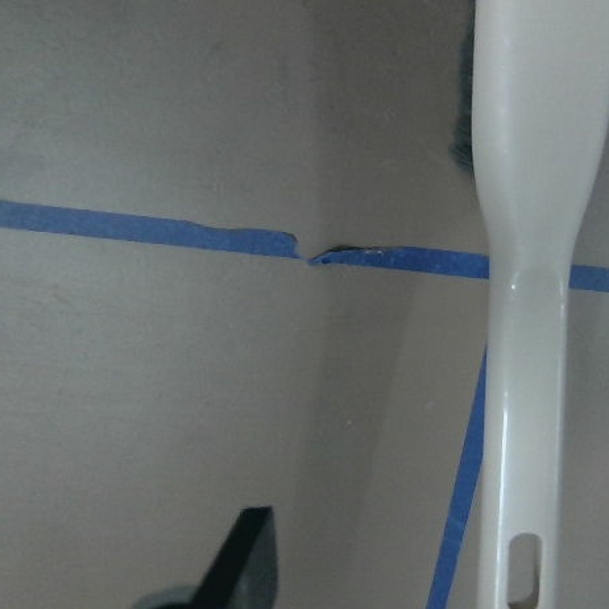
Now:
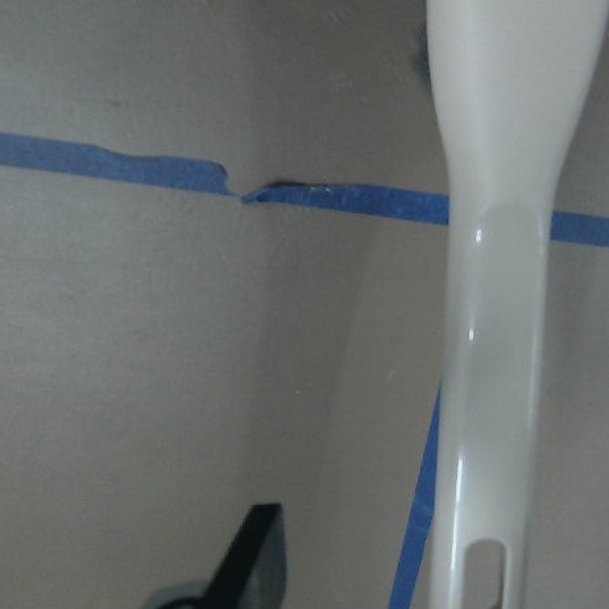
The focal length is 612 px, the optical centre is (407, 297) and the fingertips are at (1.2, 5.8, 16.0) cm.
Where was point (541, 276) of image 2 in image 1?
[561, 323]
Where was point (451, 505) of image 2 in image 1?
[498, 505]
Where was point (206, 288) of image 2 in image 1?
[275, 335]
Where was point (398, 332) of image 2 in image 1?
[435, 369]
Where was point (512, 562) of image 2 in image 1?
[546, 554]
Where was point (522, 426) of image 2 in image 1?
[551, 445]
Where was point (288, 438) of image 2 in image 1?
[340, 462]
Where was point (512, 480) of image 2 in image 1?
[543, 485]
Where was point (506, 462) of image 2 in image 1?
[539, 470]
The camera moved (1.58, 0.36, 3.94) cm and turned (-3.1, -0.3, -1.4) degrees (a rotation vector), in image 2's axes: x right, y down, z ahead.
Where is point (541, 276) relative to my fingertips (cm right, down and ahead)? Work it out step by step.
In image 1: (561, 323)
Lens distortion: small
Corrected for the turn = (561, 323) rotated by (3.1, 0.3, 1.4) degrees = (564, 294)
Parallax in x = 564 - 541 = 23 px
Pixels from centre = 564 - 407 = 157 px
Depth = (focal length * move right - pixels from centre * move ahead) / parallax = (612 * 1.58 - 157 * 3.94) / 23 = (966.96 - 618.58) / 23 = 348.38 / 23 = 15.1 cm
Right of the camera = (x - centre x) * depth / focal length = (541 - 407) * 15.1 / 612 = 3.3 cm
Down from the camera = (y - centre y) * depth / focal length = (276 - 297) * 15.1 / 612 = -0.5 cm
From the fingertips = (right, down, depth) - fingertips = (3.3, -0.5, 15.1) - (1.2, 5.8, 16.0) = (2.1, -6.3, -0.9) cm
Between the fingers? no
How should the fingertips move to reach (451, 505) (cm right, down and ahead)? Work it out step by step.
In image 1: (498, 505)
Lens distortion: small
Corrected for the turn = (498, 505) rotated by (3.1, 0.3, 1.4) degrees = (495, 471)
Parallax in x = 495 - 451 = 44 px
Pixels from centre = 495 - 407 = 88 px
Depth = (focal length * move right - pixels from centre * move ahead) / parallax = (612 * 1.58 - 88 * 3.94) / 44 = (966.96 - 346.72) / 44 = 620.24 / 44 = 14.1 cm
Right of the camera = (x - centre x) * depth / focal length = (451 - 407) * 14.1 / 612 = 1.0 cm
Down from the camera = (y - centre y) * depth / focal length = (505 - 297) * 14.1 / 612 = 4.8 cm
From the fingertips = (right, down, depth) - fingertips = (1.0, 4.8, 14.1) - (1.2, 5.8, 16.0) = (-0.2, -1.0, -1.9) cm
Between the fingers? maybe
